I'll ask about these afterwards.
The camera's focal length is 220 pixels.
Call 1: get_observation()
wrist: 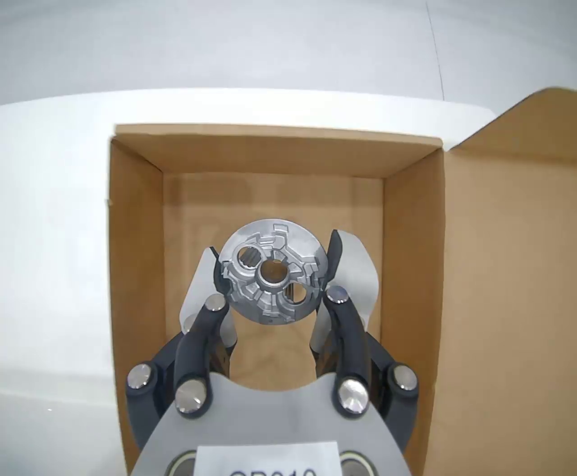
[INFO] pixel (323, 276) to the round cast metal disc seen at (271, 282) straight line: 27 mm
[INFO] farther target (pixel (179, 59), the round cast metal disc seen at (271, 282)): Pixel (179, 59)
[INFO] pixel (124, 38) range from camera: 222 mm
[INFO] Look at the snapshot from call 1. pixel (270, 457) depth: 47 mm
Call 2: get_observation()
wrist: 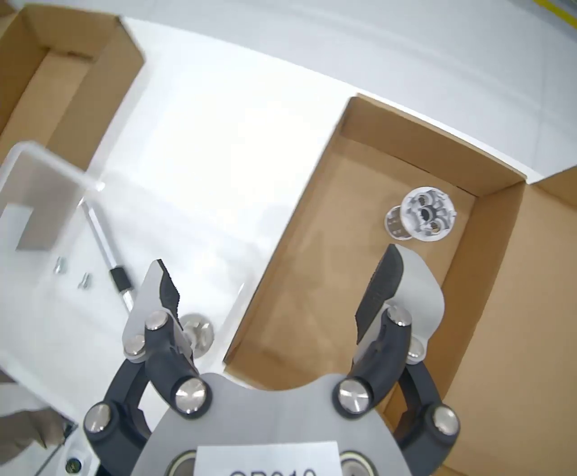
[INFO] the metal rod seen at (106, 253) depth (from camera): 284 mm
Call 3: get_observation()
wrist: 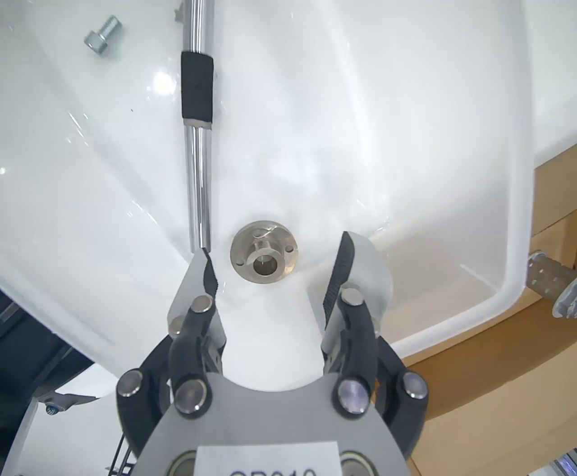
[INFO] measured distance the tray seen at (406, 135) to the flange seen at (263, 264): 152 mm
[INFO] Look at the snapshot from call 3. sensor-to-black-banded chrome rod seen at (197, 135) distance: 138 mm
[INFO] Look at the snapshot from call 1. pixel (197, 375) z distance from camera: 63 mm
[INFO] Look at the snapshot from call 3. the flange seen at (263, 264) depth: 183 mm
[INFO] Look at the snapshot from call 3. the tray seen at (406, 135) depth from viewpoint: 162 mm
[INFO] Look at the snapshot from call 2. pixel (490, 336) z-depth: 201 mm
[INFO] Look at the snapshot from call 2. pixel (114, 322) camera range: 284 mm
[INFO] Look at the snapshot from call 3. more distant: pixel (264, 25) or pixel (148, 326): Pixel (148, 326)
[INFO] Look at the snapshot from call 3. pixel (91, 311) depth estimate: 206 mm
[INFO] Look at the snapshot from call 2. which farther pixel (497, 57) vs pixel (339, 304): Pixel (497, 57)
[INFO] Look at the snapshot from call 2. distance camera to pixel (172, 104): 315 mm
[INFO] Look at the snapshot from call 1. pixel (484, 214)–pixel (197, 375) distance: 198 mm
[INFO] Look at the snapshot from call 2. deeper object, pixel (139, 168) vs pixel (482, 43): Pixel (482, 43)
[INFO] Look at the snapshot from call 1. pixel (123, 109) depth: 194 mm
